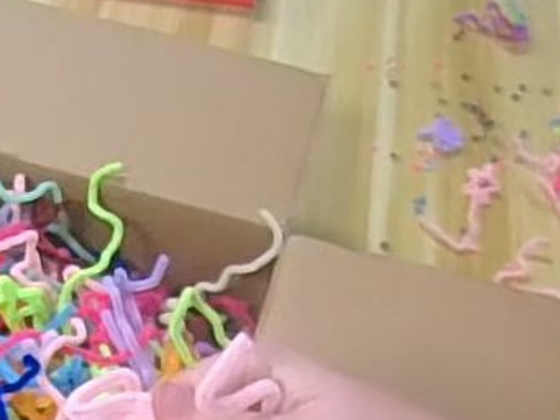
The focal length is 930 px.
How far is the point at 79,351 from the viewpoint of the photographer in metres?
0.677

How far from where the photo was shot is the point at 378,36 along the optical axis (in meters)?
1.274

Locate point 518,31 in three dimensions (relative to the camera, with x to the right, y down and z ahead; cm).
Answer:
(32.9, -24.9, 133.1)

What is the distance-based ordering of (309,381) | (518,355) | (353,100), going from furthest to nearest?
(353,100) → (518,355) → (309,381)

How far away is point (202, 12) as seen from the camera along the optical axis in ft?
4.097

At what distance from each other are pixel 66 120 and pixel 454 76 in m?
0.521

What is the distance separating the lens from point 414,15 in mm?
1319

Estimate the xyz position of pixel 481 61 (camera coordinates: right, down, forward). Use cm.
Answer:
(26.9, -20.1, 128.2)

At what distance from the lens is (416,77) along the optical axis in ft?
4.017

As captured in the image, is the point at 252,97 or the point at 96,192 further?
the point at 252,97

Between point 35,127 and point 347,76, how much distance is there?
418mm

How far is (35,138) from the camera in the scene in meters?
1.001

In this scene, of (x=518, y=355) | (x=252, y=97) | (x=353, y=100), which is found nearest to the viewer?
(x=518, y=355)

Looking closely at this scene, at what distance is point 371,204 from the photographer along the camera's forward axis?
1080mm

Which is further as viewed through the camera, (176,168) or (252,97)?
(252,97)

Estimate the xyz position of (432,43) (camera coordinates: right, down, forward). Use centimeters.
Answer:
(20.5, -22.6, 128.2)

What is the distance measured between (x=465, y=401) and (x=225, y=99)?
45.4 cm

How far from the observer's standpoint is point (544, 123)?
1178 millimetres

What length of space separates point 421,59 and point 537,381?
650mm

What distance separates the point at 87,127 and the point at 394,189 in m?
0.361

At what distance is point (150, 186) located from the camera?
0.802 m

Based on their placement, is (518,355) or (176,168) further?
(176,168)

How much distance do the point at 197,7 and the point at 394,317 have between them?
68.8 centimetres
